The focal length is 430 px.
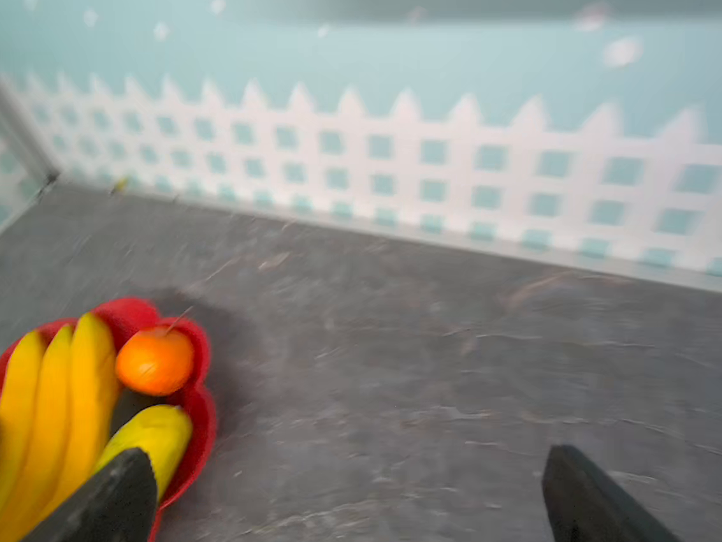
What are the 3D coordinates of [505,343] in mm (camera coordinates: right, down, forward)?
(135, 62, 414)

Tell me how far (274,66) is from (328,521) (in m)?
0.405

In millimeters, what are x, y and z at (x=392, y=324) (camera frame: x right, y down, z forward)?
(31, 48, 440)

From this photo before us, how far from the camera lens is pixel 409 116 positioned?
438 millimetres

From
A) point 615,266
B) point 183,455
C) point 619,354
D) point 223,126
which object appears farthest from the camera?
point 223,126

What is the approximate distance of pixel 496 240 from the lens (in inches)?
20.33

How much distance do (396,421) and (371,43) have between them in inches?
12.82

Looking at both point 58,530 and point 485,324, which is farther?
point 485,324

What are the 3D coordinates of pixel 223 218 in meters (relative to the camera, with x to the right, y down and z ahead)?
(-0.185, -0.068, 0.569)

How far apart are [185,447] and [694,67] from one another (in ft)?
1.557

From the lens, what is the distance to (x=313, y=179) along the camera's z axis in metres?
0.545

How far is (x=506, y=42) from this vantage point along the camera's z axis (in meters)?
0.359

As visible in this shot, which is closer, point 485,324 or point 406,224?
point 485,324

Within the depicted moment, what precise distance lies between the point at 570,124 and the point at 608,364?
0.672 ft

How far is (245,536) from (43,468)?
175 millimetres

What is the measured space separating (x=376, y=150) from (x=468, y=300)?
185 millimetres

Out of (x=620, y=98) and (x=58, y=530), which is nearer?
(x=58, y=530)

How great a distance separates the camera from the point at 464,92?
1.321 feet

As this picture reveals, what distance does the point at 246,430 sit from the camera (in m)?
0.392

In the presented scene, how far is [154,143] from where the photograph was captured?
1.939 feet

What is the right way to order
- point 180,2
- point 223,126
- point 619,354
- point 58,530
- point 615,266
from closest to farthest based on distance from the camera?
point 58,530 → point 619,354 → point 180,2 → point 615,266 → point 223,126

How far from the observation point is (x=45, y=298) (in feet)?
1.702

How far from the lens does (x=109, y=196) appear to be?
628mm
